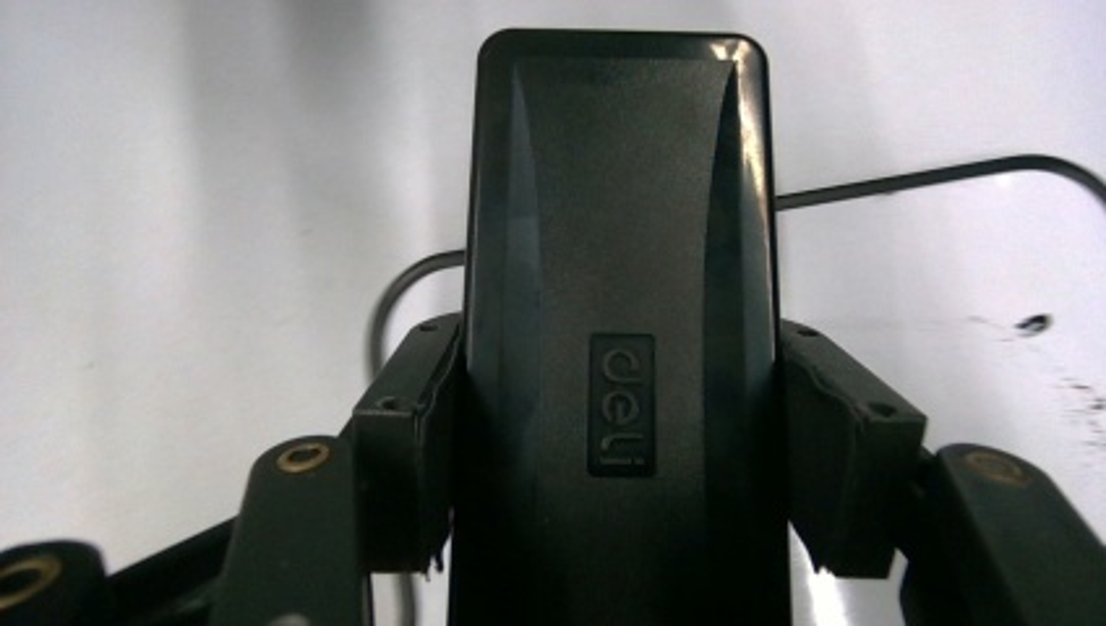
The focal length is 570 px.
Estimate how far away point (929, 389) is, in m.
0.12
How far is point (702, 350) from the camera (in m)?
0.08
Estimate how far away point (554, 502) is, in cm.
7.5
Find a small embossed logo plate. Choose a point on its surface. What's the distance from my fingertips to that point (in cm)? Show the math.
Where the fingertips would meet: pixel (596, 345), depth ≈ 11.2 cm
Small embossed logo plate: pixel (619, 387), depth ≈ 7.7 cm
Forward = object depth − fingertip depth = 7.7 − 11.2 = -3.5 cm
Right of the fingertips ≈ 0.0 cm
Down from the fingertips ≈ 0.4 cm
Total distance = √(forward² + right² + down²) = √((-3.5)² + 0.0² + 0.4²) = 3.5 cm
